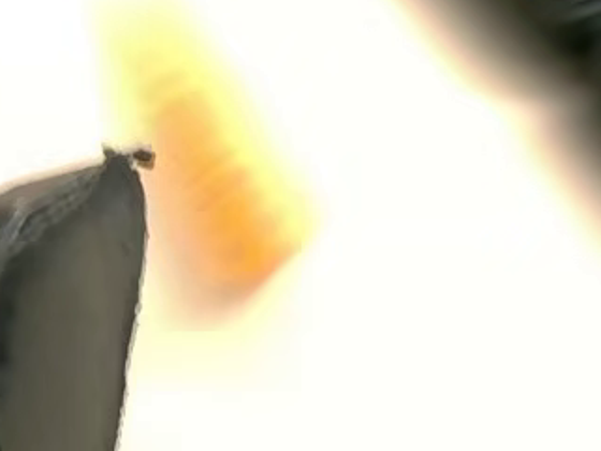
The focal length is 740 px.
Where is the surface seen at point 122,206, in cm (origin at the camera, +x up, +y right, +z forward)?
(0.2, -2.1, 9.1)

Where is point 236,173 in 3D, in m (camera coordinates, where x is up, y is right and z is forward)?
(0.014, -0.016, 0.195)

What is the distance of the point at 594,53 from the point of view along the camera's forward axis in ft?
0.76

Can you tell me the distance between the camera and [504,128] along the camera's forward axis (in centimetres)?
24.2

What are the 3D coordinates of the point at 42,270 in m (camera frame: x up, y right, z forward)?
(-0.004, -0.023, 0.067)

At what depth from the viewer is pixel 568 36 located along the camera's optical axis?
238 mm

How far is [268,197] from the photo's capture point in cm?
19.4

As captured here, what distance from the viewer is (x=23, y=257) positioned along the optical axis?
6.6 centimetres

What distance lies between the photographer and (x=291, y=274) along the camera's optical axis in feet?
0.64

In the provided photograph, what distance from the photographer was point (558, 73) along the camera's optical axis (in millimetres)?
244

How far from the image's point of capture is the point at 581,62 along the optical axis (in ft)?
0.78

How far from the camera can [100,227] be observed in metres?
0.08
